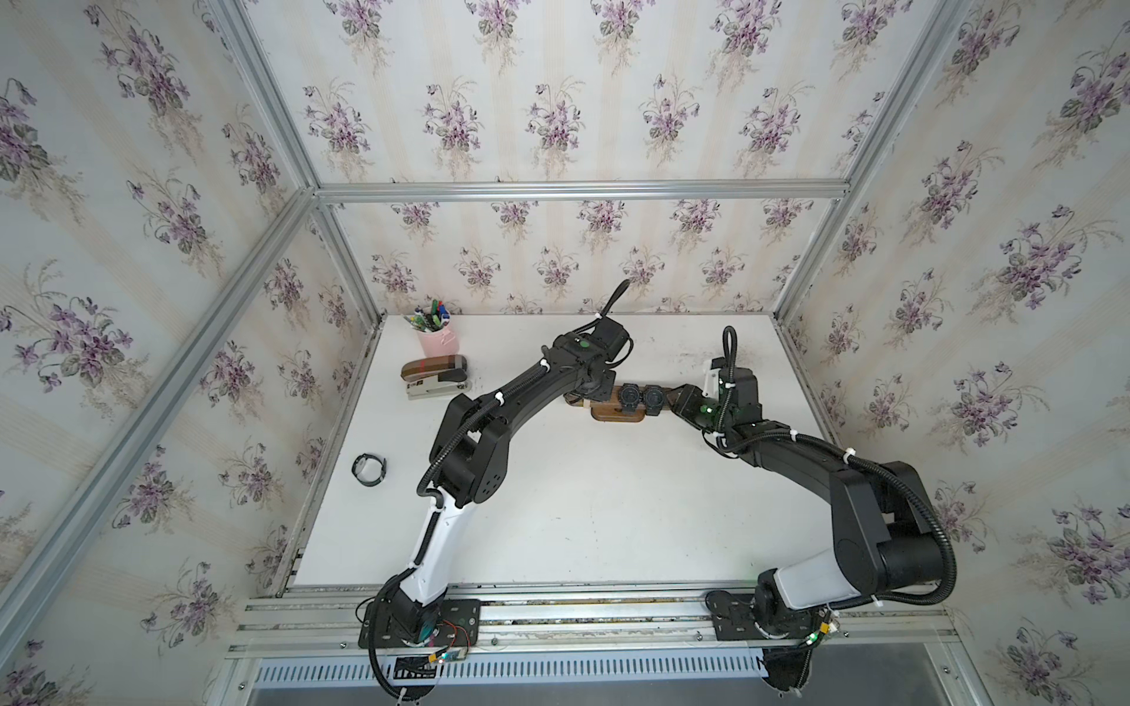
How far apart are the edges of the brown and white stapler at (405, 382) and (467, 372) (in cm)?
15.4
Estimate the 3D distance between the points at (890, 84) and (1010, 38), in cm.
18.4
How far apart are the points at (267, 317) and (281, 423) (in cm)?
21.3
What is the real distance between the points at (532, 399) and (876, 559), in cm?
42.4
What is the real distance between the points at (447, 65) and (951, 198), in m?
0.936
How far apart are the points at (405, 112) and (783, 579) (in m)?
1.063
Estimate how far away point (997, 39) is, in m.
0.669
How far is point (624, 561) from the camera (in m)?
0.811
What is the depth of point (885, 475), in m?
0.492
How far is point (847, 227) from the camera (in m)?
1.003
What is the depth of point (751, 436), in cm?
66.2
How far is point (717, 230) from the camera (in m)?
1.075
